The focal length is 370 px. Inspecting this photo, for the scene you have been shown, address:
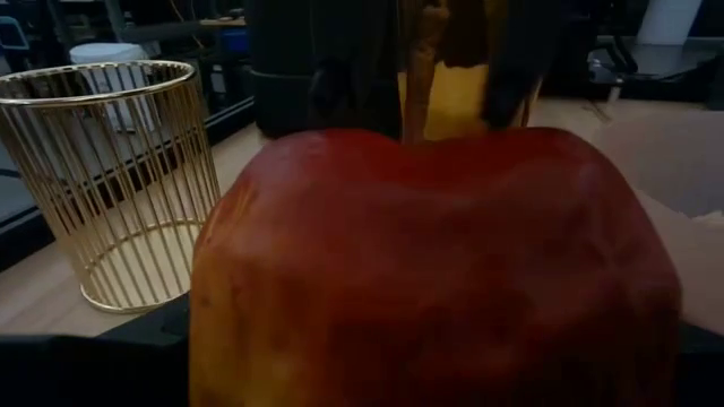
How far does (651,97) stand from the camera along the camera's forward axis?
48.1 centimetres

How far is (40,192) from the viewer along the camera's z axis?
0.497ft

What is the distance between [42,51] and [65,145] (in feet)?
12.858

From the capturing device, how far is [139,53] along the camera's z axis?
2604 mm

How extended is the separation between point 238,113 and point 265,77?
7.2cm

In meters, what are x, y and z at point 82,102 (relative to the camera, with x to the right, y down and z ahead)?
(-0.101, -0.037, 0.130)

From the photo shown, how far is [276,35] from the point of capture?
0.316 m

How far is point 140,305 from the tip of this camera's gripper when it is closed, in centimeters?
13.8

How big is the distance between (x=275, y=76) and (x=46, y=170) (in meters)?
0.220

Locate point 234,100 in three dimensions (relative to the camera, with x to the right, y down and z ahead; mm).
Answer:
(-969, -797, 2725)

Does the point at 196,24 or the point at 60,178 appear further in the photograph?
the point at 196,24

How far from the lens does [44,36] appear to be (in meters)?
2.866

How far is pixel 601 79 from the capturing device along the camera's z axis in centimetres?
47.4

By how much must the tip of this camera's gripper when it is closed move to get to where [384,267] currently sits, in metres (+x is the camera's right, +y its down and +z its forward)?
(-0.007, -0.011, -0.058)

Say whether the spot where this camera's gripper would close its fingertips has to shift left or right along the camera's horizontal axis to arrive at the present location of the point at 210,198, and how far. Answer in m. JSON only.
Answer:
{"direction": "left", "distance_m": 0.093}

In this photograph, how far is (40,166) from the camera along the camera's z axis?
0.473 ft

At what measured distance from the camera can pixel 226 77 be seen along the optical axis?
2661 millimetres

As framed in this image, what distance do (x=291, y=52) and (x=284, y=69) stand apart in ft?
0.056

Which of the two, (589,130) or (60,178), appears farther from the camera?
(589,130)

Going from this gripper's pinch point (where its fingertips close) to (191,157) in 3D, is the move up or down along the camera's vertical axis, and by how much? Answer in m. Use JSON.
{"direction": "up", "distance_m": 0.042}

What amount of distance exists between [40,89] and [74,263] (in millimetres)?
83

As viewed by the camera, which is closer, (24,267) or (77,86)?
(77,86)

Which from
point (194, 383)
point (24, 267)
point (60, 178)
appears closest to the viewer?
point (194, 383)

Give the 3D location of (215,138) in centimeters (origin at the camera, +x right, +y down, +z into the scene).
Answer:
(-14.9, -6.8, 36.4)

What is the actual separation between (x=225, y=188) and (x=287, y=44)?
137mm

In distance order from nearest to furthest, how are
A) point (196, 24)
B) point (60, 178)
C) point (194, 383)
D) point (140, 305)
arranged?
point (194, 383) → point (60, 178) → point (140, 305) → point (196, 24)

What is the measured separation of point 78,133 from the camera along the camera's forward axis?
5.43 inches
